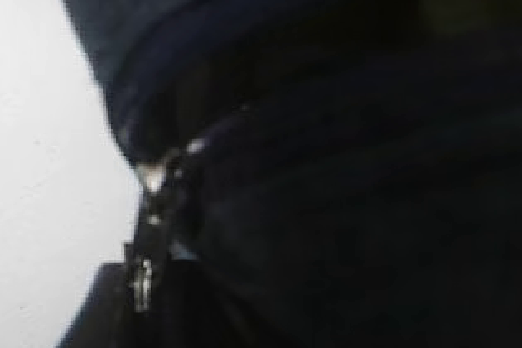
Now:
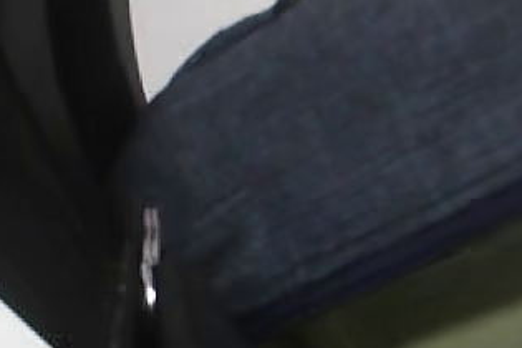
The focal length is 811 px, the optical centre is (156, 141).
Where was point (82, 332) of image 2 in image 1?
on the gripper
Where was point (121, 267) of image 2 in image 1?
on the gripper
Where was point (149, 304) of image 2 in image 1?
on the gripper
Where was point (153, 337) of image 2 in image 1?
on the gripper
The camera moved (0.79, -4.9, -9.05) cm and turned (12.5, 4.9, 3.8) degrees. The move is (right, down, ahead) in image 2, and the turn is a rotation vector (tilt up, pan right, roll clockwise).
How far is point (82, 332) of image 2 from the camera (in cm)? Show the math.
Match in image 1: it moves with the camera, so can't triangulate
Depth ~ 9.5 cm
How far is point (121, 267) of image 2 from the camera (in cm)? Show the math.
Match in image 1: it moves with the camera, so can't triangulate
Depth ~ 11.2 cm
